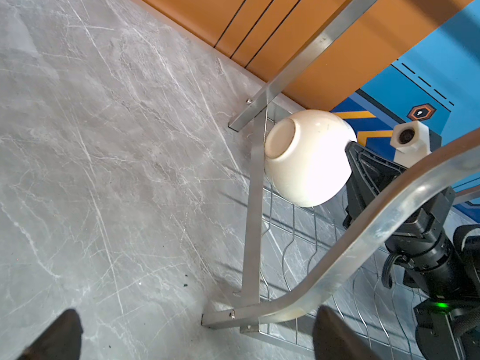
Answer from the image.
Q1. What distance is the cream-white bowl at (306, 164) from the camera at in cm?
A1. 33.2

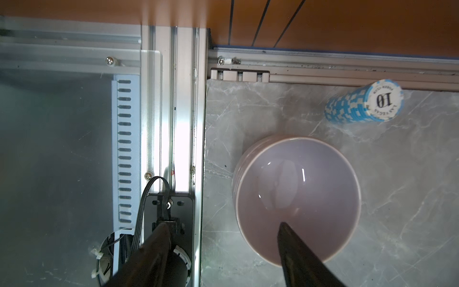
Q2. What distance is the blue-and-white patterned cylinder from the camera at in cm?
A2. 16.0

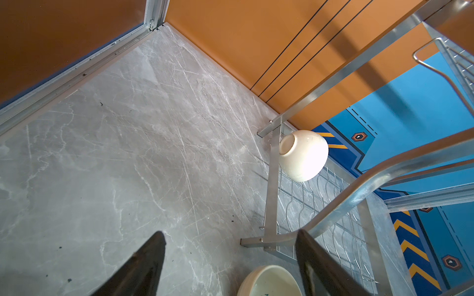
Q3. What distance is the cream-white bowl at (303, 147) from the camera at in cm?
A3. 34.2

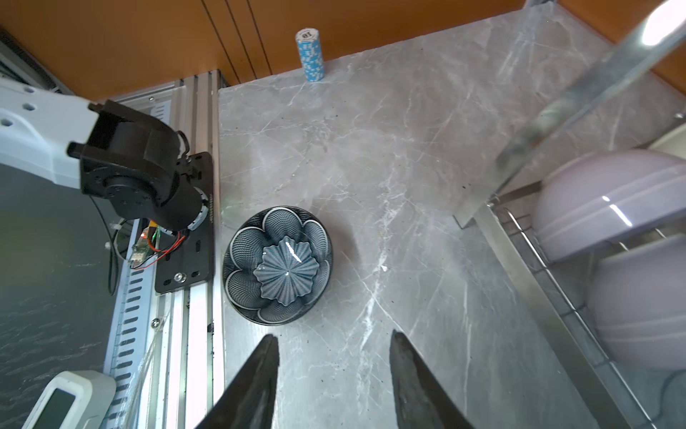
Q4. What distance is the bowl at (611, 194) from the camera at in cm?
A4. 17.3

